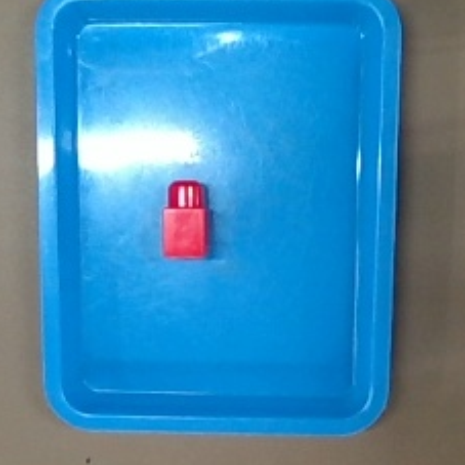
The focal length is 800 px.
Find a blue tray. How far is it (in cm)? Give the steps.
Location: (209, 410)
Edges: (39, 208), (396, 208)
Size in pixels = 396 - 39 = 357 px
Actual size ~ 26.7 cm
Depth = focal length * actual size / size in pixels = 800 * 26.7 / 357 = 59.8 cm
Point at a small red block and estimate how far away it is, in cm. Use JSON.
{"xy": [185, 224], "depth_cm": 58.9}
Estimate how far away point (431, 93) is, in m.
0.601
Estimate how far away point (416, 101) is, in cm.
60.2
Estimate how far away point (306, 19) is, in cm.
58.8
